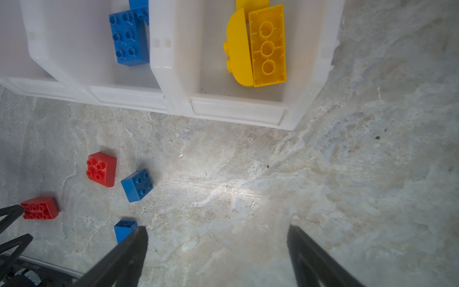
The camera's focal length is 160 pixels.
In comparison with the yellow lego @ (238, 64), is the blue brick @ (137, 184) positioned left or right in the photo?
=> left
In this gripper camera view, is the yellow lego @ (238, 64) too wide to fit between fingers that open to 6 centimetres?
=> no
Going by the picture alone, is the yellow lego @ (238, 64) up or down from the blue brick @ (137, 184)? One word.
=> up
